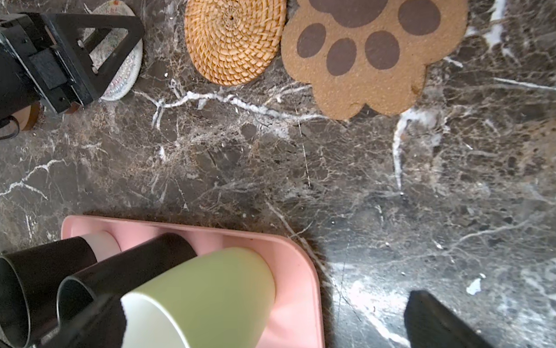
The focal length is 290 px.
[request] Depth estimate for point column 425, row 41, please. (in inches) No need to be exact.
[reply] ~7 in
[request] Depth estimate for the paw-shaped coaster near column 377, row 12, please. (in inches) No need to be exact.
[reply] ~7 in
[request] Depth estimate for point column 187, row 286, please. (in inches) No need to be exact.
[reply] ~8 in
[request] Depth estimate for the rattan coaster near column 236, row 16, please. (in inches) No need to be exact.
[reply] ~9 in
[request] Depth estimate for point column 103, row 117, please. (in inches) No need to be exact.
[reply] ~14 in
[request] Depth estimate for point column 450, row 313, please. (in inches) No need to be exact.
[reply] ~3 in
